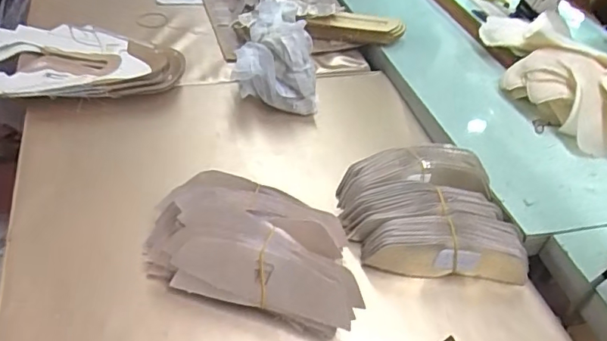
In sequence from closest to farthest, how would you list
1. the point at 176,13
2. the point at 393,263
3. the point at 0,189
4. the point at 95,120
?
1. the point at 393,263
2. the point at 95,120
3. the point at 176,13
4. the point at 0,189

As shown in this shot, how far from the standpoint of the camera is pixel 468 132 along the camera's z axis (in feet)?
4.072

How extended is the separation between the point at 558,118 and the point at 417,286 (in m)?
0.364

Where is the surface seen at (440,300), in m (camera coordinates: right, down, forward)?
(0.140, 0.132, 0.523)

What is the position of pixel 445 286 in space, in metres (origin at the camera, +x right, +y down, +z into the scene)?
(0.149, 0.122, 0.540)

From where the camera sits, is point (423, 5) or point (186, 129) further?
point (423, 5)

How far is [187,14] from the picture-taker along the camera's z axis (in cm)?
92.8

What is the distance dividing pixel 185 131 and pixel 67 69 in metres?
0.191

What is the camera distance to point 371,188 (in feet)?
1.873

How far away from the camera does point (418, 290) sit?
0.529 meters

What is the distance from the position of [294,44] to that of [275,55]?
30 mm

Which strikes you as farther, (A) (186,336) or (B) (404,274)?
(B) (404,274)

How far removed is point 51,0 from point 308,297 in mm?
811

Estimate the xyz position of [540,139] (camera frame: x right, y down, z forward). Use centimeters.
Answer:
(33.1, -4.3, 71.8)

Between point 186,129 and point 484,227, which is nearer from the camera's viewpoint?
point 484,227

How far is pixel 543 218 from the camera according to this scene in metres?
0.588

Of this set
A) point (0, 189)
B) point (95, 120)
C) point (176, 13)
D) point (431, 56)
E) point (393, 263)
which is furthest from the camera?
point (0, 189)

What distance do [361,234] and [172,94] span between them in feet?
1.127

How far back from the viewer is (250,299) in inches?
18.65

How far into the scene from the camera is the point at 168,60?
0.742 metres

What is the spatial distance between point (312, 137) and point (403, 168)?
0.152 meters

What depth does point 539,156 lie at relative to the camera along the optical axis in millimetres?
703

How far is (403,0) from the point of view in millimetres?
1037
